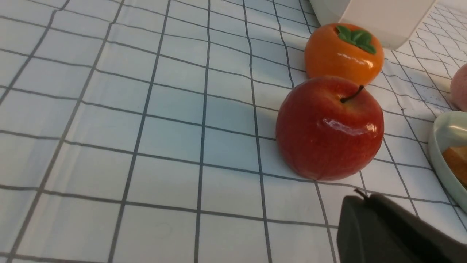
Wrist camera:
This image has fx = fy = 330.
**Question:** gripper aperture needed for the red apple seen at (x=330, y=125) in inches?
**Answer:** 3.0 inches or so.

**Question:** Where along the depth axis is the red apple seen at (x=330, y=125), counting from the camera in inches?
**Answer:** Depth: 8.6 inches.

